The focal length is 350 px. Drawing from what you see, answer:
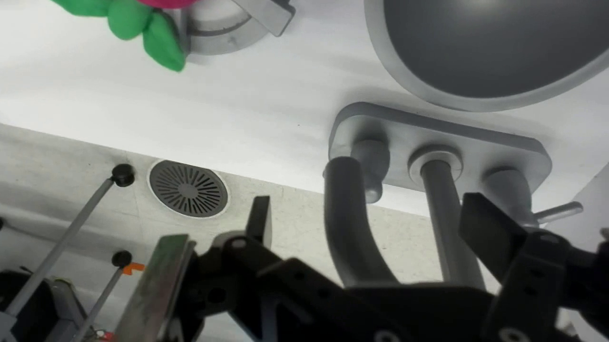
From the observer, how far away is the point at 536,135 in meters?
0.234

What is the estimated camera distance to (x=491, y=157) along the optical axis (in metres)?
0.236

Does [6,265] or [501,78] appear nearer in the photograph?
[501,78]

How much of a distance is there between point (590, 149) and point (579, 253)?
15.7cm

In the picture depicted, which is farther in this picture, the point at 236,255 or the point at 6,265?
the point at 6,265

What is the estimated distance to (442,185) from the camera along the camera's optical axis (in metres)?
0.216

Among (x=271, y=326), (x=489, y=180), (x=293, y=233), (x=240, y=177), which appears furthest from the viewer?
(x=293, y=233)

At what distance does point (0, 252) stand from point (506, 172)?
71.41 inches

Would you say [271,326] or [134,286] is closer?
[271,326]

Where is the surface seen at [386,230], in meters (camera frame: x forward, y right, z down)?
(1.009, 0.232, 0.168)

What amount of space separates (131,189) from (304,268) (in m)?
1.129

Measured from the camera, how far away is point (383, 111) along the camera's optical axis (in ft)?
0.782

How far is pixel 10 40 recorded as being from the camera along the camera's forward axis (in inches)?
10.05

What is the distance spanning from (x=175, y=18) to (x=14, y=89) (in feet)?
0.554

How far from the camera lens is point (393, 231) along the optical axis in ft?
3.306

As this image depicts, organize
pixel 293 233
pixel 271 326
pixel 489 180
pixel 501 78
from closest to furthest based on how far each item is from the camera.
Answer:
pixel 271 326, pixel 501 78, pixel 489 180, pixel 293 233

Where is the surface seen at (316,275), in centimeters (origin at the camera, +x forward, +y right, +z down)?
(9.4, 0.3, 2.8)

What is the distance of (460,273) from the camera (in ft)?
0.537

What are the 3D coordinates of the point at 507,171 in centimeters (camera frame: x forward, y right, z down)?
(23.5, 13.5, 0.0)

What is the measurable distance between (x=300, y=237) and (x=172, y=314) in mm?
1052

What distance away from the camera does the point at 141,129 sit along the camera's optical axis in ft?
0.949

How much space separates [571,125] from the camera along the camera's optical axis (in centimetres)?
22.5

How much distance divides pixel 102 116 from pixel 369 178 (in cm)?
22.3
